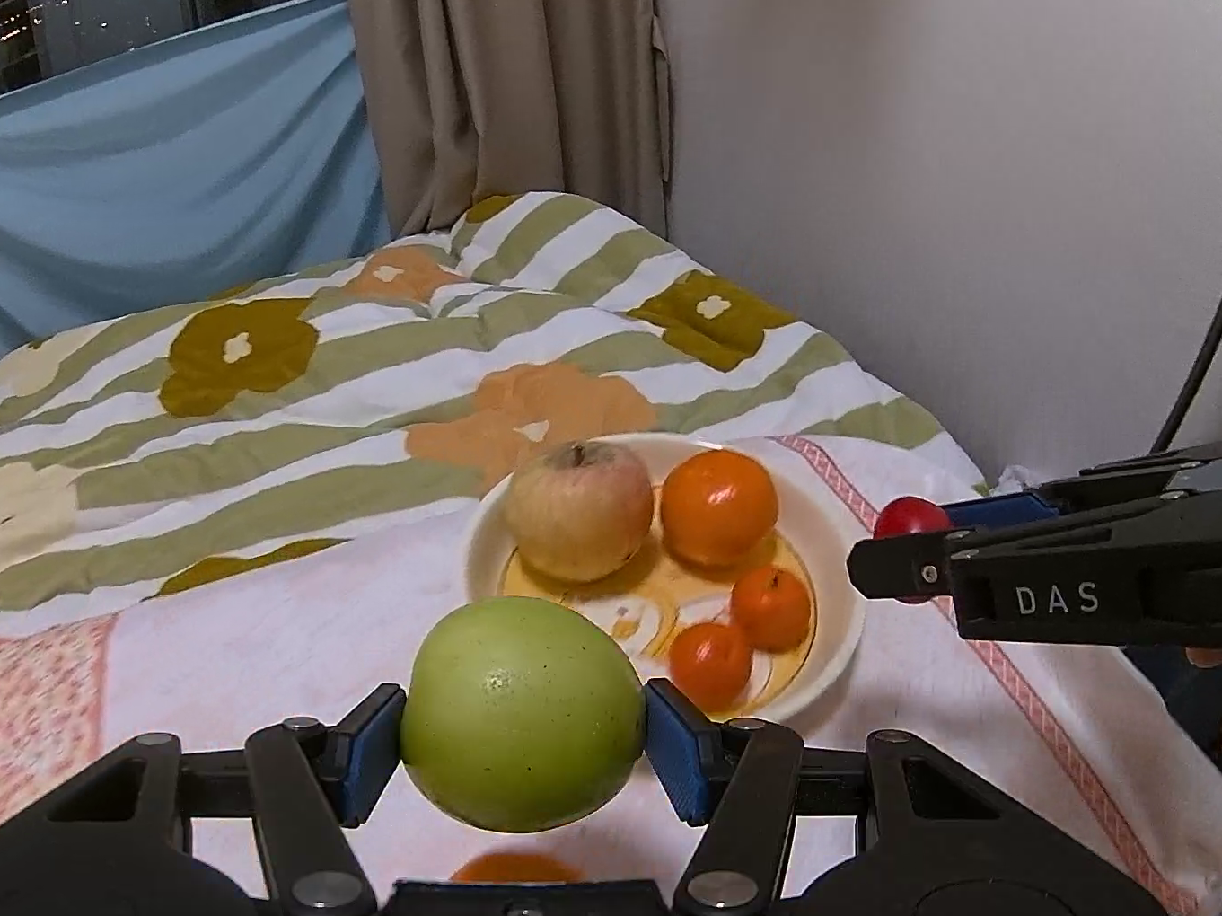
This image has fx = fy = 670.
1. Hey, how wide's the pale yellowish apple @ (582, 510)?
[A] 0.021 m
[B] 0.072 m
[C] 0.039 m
B
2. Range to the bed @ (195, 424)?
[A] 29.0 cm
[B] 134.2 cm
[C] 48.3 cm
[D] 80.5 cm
D
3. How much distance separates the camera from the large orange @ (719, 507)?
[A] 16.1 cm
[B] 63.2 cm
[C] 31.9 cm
C
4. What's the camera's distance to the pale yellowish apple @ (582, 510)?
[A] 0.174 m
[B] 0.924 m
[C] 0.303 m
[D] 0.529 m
C
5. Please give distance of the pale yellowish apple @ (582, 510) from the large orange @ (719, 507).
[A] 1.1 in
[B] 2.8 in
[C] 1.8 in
B
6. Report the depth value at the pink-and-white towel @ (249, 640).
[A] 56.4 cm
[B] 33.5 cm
B
